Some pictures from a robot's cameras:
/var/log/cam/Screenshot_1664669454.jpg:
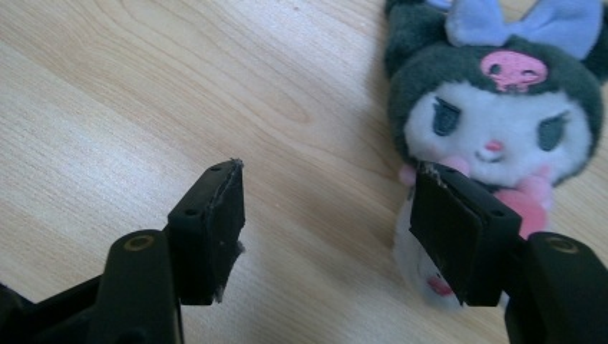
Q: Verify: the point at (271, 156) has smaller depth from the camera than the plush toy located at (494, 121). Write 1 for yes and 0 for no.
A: 0
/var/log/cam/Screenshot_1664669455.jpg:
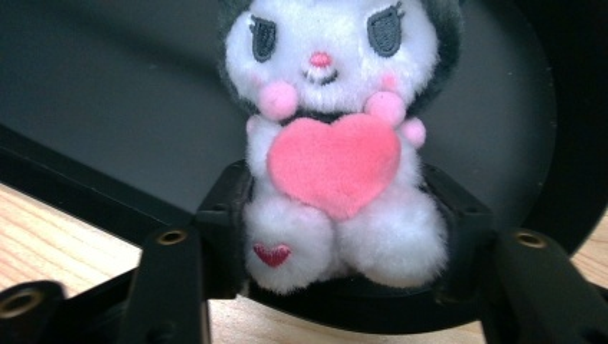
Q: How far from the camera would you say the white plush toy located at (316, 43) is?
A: 7.7 centimetres
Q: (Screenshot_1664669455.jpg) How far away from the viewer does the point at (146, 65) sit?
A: 12.7 centimetres
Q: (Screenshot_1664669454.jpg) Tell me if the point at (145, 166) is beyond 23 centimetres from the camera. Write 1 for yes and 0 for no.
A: 0
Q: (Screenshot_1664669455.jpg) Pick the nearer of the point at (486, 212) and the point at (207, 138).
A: the point at (486, 212)
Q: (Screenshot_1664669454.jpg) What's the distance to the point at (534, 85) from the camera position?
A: 9.8 centimetres
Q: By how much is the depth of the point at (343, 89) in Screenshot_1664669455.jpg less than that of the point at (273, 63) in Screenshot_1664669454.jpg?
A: 6.6 centimetres
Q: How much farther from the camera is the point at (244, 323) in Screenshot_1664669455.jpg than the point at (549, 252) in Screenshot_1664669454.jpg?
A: 6.0 centimetres
